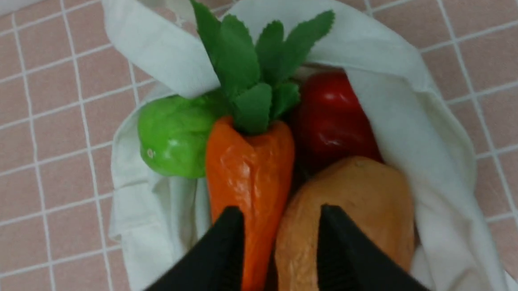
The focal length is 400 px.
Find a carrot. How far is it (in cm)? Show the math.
Pixel: (250, 160)
Endpoints: (210, 201), (283, 207)
Apparent size = sqrt((283 - 210)^2 + (207 - 201)^2) = 73 px
Real size ≈ 3.2 cm
Distance = focal length * real size / apparent size = 400 * 3.2 / 73 = 17.5 cm
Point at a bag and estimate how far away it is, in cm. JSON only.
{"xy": [160, 220], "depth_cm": 21.5}
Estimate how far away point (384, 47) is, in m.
0.200
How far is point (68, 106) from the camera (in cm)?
32.7
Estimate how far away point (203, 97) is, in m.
0.192
